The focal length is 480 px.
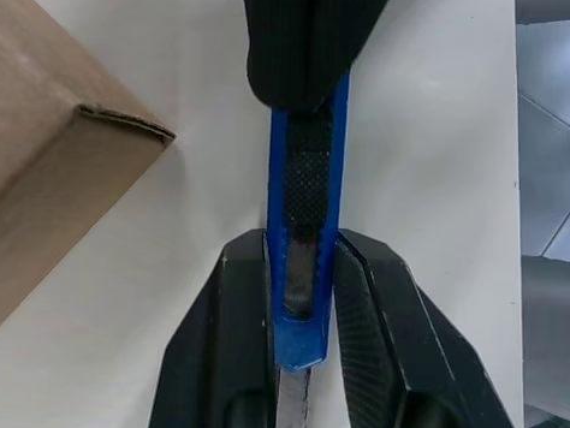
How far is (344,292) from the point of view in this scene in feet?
0.289

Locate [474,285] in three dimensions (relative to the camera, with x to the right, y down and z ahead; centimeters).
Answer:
(4.5, 1.7, 11.4)

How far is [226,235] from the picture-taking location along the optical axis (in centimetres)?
10.4

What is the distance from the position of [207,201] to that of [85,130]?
0.049 metres

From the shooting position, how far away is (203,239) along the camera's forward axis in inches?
4.07

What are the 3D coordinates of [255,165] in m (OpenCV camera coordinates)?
(-0.007, -0.011, 0.103)

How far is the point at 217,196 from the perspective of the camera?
0.337ft

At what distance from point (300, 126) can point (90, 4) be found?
0.052 metres

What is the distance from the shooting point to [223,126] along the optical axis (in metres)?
0.101

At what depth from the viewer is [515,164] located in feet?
0.366

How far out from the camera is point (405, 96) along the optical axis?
10.9cm

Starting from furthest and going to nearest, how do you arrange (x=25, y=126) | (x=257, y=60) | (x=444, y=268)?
(x=444, y=268)
(x=257, y=60)
(x=25, y=126)

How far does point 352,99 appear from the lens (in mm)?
108

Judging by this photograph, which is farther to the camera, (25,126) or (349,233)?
(349,233)

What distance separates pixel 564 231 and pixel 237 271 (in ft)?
2.927

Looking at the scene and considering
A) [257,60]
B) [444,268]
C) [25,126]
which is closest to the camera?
[25,126]

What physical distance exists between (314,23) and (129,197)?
5.4 cm

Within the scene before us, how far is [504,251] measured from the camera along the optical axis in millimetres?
114

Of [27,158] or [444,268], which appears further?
[444,268]

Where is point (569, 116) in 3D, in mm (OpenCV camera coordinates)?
(479, -166, 815)

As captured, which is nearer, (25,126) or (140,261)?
(25,126)

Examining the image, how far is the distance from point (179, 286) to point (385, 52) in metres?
0.070
